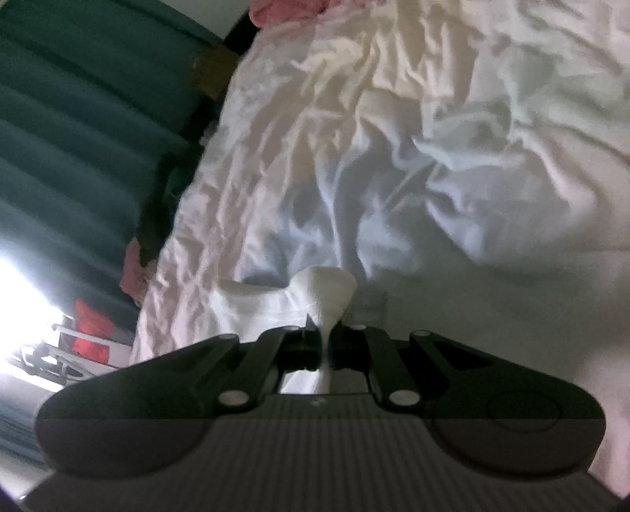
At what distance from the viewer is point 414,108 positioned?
0.686ft

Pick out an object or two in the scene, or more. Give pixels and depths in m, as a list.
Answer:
- rumpled bedsheet (452, 166): 0.170 m

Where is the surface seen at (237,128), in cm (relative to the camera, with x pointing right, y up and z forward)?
(-13.7, 20.1, 43.8)

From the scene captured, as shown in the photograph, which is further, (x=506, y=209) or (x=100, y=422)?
(x=506, y=209)

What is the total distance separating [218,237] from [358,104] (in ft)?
0.783

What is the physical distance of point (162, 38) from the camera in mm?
1035

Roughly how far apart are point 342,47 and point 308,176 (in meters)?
0.204

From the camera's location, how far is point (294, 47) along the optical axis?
416 mm

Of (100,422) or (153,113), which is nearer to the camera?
(100,422)

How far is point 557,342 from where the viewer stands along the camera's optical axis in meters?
0.099

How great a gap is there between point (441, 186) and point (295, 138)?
0.192 m

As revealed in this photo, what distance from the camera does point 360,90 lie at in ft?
0.872

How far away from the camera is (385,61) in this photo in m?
0.251

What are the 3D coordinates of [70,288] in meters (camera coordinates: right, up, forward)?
(-1.254, -0.192, 1.055)

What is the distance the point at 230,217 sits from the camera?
36.0 cm

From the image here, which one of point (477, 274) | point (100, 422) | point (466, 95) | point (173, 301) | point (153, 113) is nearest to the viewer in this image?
point (100, 422)

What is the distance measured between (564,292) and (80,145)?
5.298 ft

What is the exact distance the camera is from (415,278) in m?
0.162
